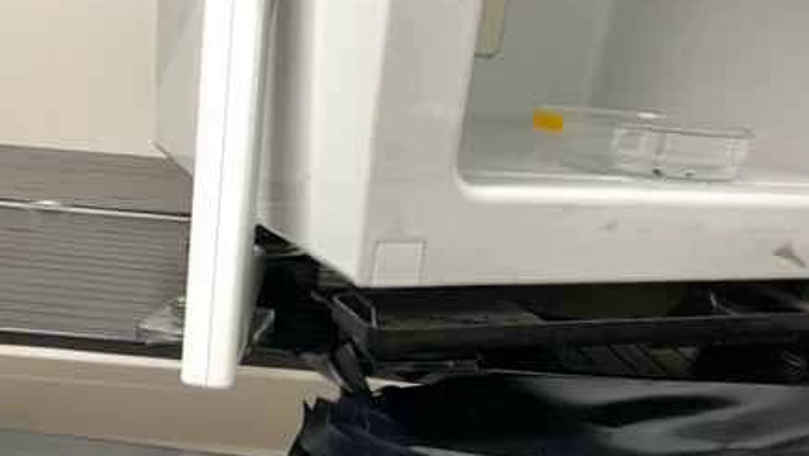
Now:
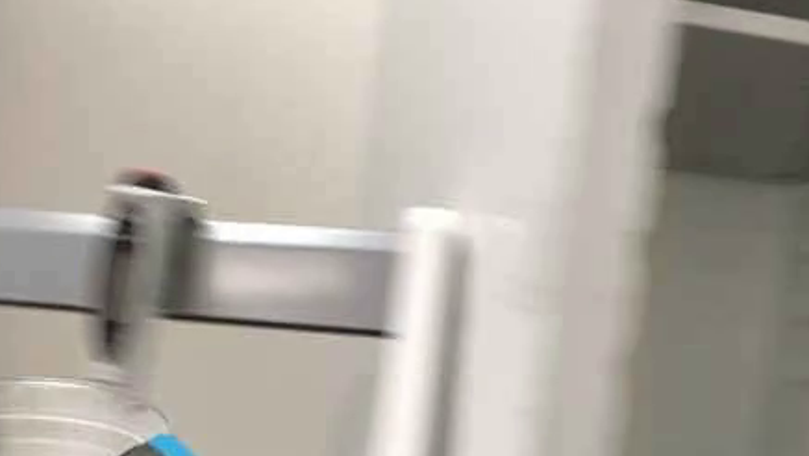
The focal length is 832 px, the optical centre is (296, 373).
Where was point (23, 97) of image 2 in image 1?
out of view
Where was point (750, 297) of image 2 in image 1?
out of view
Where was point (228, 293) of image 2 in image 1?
out of view
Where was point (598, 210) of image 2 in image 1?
out of view
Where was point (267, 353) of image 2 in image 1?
out of view
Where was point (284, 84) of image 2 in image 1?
out of view
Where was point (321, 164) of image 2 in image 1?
out of view
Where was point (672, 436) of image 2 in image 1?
out of view
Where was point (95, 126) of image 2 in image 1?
out of view
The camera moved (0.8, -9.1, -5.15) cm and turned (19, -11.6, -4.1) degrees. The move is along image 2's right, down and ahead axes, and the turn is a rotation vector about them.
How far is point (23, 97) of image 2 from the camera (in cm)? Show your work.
Match in image 1: out of view, so can't triangulate
Estimated depth ~ 117.1 cm
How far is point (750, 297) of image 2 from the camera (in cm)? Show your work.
Match in image 1: out of view, so can't triangulate
Estimated depth ~ 58.3 cm
